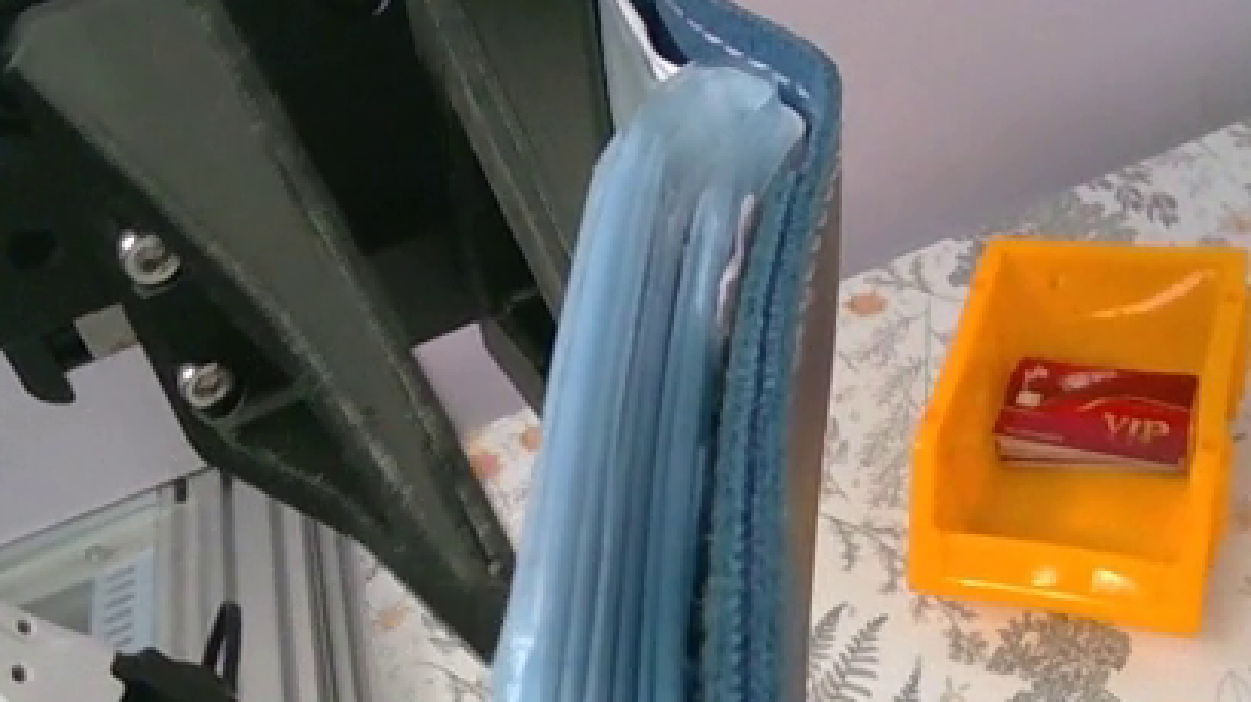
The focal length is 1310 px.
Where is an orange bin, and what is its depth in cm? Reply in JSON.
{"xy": [1179, 306], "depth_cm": 61.6}
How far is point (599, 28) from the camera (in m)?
0.139
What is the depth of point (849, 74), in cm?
73.6
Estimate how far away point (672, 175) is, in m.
0.082
